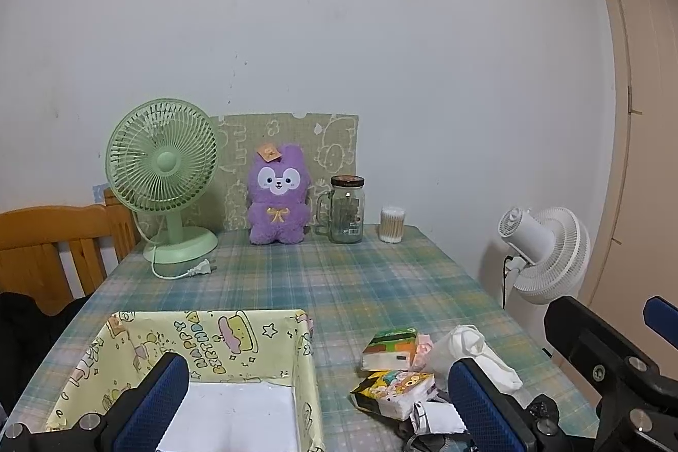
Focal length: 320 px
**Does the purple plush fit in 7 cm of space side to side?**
nope

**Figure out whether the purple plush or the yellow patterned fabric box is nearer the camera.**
yellow patterned fabric box

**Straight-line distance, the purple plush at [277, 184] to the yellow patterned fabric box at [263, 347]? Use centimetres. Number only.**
43.6

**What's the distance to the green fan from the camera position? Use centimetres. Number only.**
46.0

